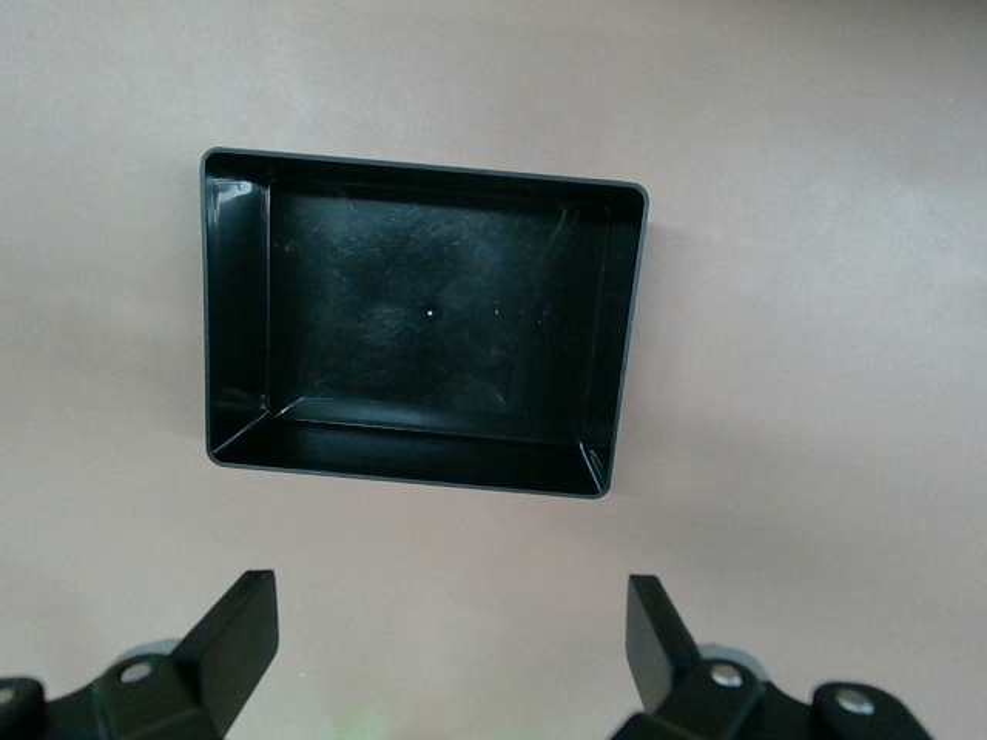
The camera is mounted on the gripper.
The black box at (x=241, y=310) lies to the gripper's left.
To be level with the black box at (x=241, y=310), the gripper must still advance 348 millimetres.
In the camera picture, the jaws need to travel toward the black box at (x=241, y=310) by going up.
